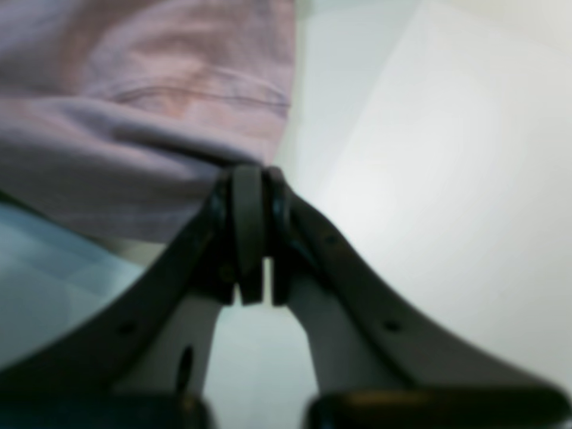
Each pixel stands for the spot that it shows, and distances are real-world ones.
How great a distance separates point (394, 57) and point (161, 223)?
8.68 inches

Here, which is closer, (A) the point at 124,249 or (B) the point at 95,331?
(B) the point at 95,331

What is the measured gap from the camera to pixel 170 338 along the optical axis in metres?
0.060

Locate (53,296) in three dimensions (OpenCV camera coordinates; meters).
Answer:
(-0.125, 0.044, 0.166)

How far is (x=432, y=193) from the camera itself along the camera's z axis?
25.3cm

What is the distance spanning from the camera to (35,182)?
5.38 inches

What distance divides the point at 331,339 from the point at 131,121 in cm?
11.9

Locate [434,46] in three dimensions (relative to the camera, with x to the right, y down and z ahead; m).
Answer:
(0.120, -0.137, 0.275)

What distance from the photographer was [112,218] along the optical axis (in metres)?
0.147

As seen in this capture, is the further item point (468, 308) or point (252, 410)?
point (468, 308)

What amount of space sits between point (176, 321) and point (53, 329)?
0.150m

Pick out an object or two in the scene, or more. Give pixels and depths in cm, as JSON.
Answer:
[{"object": "t-shirt", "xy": [88, 120], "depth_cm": 13.6}]

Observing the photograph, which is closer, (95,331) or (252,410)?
(95,331)

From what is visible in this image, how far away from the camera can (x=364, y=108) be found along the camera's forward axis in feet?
0.803

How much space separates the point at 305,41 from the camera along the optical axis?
0.780 ft

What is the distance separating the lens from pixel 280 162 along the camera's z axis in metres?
0.218

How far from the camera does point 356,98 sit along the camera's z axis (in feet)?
0.801

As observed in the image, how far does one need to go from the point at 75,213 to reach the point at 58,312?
0.201ft
